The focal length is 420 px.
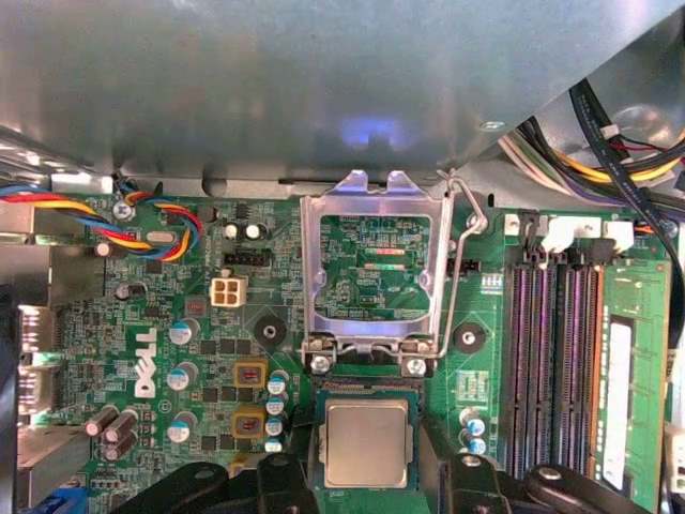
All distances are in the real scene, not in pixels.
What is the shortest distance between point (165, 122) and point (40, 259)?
67 millimetres

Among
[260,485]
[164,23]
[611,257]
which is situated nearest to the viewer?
[164,23]

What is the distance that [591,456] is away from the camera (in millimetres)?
155

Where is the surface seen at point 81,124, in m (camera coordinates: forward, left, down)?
(0.101, 0.063, -0.033)

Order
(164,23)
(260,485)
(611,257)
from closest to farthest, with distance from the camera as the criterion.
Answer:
(164,23) → (260,485) → (611,257)

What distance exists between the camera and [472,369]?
0.530 feet

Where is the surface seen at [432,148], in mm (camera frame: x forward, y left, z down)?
(114, -24, -31)

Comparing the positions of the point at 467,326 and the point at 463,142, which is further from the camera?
the point at 467,326

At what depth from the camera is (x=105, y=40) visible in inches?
2.36

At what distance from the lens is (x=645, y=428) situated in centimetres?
12.9

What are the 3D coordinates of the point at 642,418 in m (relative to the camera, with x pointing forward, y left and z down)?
(0.130, -0.093, 0.049)

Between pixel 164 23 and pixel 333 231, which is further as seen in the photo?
pixel 333 231

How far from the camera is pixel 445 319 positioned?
6.32 inches

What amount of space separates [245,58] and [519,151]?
0.117 m

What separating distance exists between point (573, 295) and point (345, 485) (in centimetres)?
10.9

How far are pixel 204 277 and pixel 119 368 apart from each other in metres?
0.048

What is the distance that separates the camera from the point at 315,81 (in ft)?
0.237

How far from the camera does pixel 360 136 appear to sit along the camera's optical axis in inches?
4.13

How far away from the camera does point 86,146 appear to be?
12.3 centimetres

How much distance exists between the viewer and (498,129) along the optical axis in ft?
0.310

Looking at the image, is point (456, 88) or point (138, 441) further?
point (138, 441)

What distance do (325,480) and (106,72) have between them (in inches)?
5.59

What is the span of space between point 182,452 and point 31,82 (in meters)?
0.134
